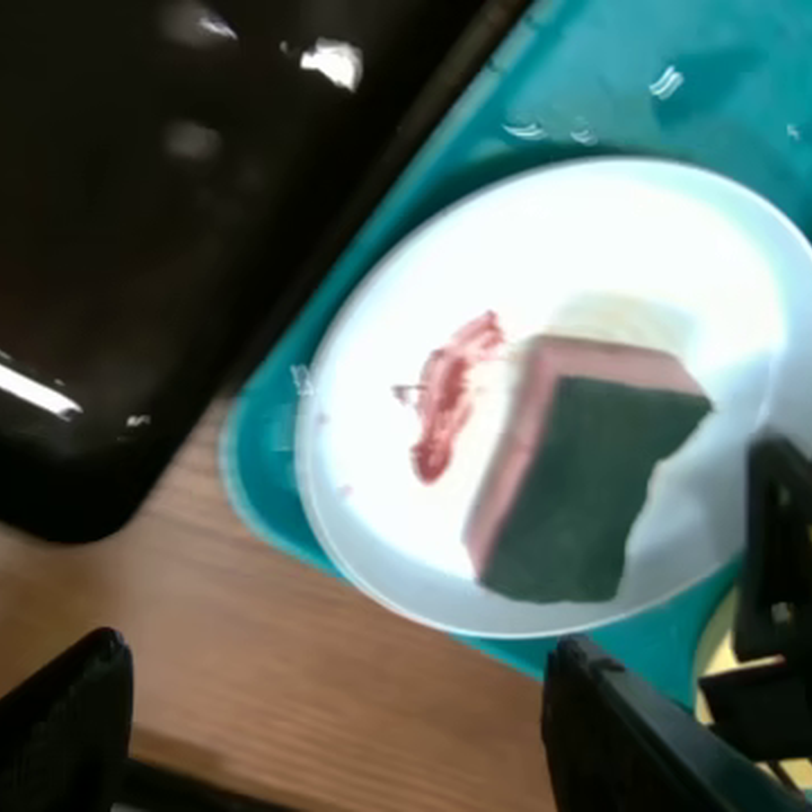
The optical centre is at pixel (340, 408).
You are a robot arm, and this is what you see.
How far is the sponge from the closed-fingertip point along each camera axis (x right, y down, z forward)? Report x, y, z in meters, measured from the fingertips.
(0.088, -0.032, 0.139)
